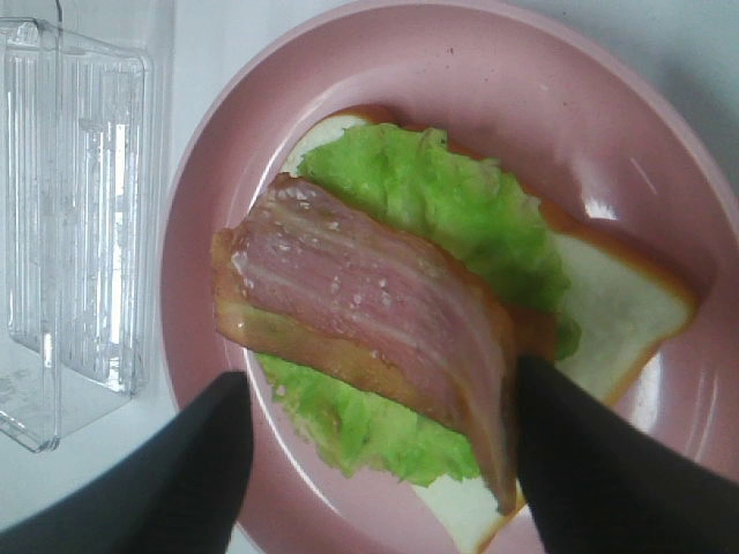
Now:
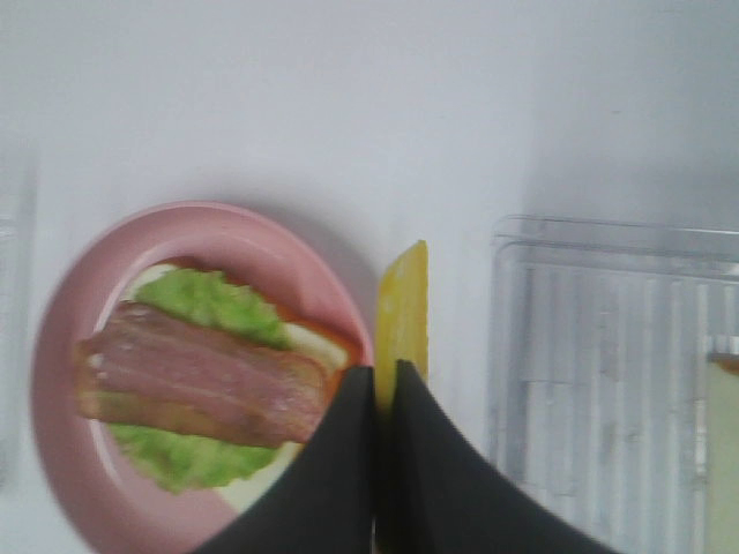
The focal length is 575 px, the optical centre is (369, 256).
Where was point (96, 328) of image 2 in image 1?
[247, 211]
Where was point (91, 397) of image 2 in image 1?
[236, 313]
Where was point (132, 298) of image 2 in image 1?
[295, 169]
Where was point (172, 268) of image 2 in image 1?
[359, 122]
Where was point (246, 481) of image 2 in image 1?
[459, 485]
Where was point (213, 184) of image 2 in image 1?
out of view
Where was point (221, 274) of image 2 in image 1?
[441, 136]
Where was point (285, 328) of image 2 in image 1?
[558, 243]
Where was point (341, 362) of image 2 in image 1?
[671, 323]
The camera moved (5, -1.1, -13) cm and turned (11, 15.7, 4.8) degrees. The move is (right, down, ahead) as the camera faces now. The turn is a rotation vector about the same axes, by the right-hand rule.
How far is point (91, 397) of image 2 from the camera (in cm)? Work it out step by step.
Same point in image 1: (236, 313)
Lens distortion: small
Without the rotation = (236, 313) rotated by (-11, -15.7, -4.8) degrees = (55, 462)
Parallax in y = 462 - 397 = 65 px
Pixels from centre = 462 - 256 = 206 px
Depth = (focal length * move down - pixels from centre * move ahead) / parallax = (575 * (-1.1) - 206 * (-13)) / 65 = (-632.5 - (-2678)) / 65 = 2045.5 / 65 = 31.5 cm
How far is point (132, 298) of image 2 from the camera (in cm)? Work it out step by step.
Same point in image 1: (295, 169)
Lens distortion: small
Without the rotation = (295, 169) rotated by (-11, -15.7, -4.8) degrees = (123, 292)
Parallax in x = 123 - 132 = -9 px, too small to triangulate
Depth: about 31.8 cm
